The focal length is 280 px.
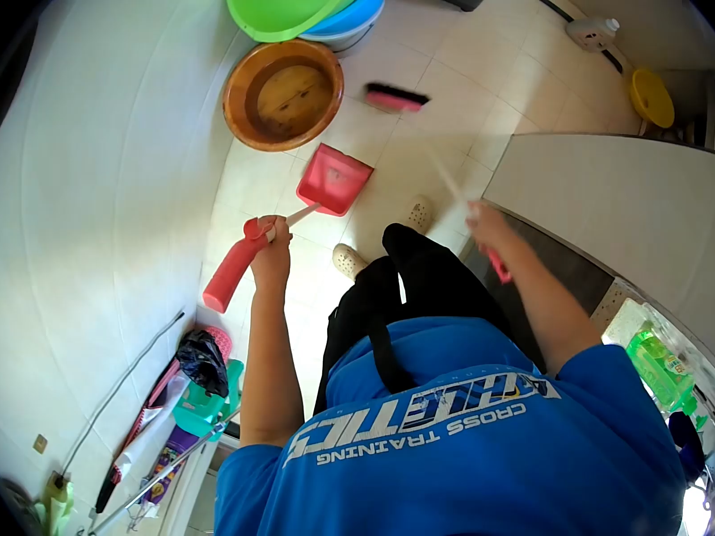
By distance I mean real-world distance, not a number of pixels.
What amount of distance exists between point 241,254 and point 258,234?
3.3 cm

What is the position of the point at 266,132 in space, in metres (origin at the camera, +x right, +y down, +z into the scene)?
(-0.333, -0.488, 0.869)

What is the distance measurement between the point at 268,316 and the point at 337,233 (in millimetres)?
813

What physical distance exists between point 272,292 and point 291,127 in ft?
2.44

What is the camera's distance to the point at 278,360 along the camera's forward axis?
1.065 ft

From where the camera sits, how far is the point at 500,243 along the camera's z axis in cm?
38.3

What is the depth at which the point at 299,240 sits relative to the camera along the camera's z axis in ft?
3.90

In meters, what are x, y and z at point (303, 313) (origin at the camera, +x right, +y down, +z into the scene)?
(-0.250, 0.212, 1.252)

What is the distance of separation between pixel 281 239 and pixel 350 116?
2.524 feet

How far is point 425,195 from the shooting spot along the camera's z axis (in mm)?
991

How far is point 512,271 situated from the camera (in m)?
0.36

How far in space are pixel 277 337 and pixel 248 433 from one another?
13.1cm

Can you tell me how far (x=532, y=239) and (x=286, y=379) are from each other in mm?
720

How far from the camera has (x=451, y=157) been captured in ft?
3.08

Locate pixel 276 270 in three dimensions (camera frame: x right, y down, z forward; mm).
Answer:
(-107, 3, 353)

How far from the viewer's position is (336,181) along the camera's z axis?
1.02m

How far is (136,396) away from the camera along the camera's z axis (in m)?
0.78

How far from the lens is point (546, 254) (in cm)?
59.2
